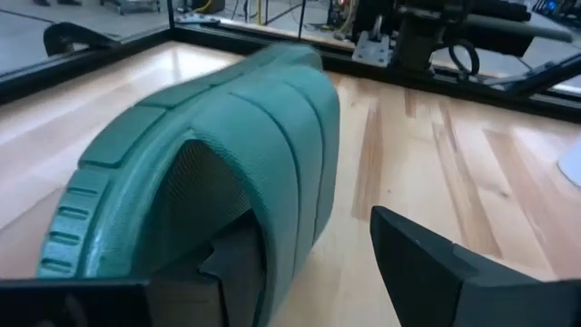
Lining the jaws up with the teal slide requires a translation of 2.9 centimetres to the left and 3.2 centimetres up.
